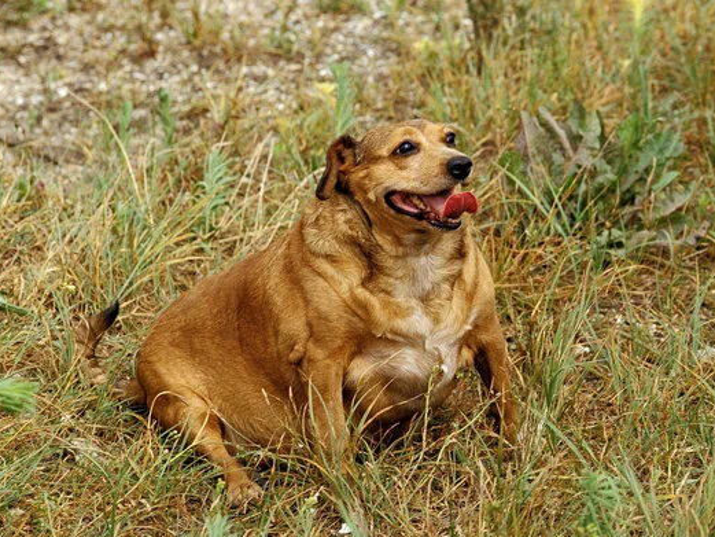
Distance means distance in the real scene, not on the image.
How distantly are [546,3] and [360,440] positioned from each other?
3.55 meters

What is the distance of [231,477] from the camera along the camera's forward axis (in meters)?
4.15

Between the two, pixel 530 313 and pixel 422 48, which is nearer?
pixel 530 313

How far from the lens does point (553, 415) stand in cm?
408

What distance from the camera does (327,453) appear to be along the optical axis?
398cm

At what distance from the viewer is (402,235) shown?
400 centimetres

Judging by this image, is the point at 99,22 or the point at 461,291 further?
the point at 99,22

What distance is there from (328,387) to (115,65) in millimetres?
3767

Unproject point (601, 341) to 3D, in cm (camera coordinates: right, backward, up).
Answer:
(91, -449, -27)

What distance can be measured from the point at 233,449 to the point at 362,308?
0.90m

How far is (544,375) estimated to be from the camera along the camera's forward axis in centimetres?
422

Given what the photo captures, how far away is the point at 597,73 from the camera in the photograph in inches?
249

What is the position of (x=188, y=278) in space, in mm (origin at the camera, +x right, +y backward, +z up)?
(-760, -5463, -43)

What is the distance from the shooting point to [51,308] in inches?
202

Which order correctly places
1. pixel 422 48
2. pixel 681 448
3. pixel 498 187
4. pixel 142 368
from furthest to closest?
pixel 422 48 → pixel 498 187 → pixel 142 368 → pixel 681 448

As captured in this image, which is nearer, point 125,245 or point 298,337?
point 298,337

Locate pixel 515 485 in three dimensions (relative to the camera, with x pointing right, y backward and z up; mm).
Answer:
(453, -3485, -623)

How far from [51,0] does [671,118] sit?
157 inches

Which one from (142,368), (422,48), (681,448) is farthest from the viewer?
(422,48)

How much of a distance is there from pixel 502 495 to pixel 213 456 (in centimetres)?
113

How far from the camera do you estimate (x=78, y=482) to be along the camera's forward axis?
3.94 meters

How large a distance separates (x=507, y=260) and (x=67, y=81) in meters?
3.18

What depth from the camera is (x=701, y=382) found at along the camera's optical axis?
391cm
